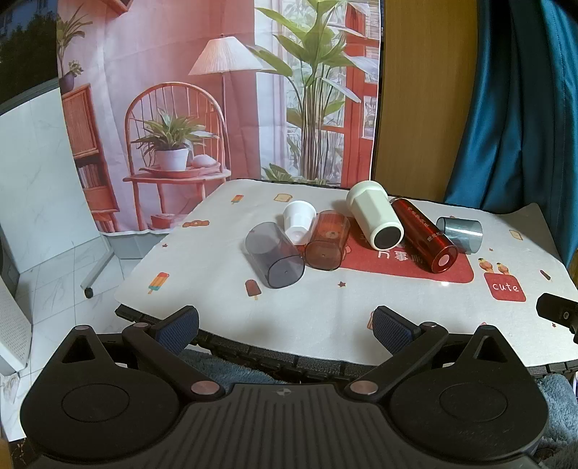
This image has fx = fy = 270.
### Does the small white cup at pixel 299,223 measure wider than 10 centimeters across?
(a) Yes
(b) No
(b)

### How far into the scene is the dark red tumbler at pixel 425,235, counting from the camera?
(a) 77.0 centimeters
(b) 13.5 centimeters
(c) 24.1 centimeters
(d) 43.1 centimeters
(d)

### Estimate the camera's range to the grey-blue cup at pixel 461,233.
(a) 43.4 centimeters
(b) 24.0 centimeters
(a)

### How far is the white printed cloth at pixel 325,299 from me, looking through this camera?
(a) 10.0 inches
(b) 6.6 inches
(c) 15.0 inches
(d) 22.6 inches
(c)

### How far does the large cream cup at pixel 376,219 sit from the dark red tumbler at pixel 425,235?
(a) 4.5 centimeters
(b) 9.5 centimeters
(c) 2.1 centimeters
(b)

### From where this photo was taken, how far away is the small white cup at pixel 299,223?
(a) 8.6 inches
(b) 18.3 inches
(b)

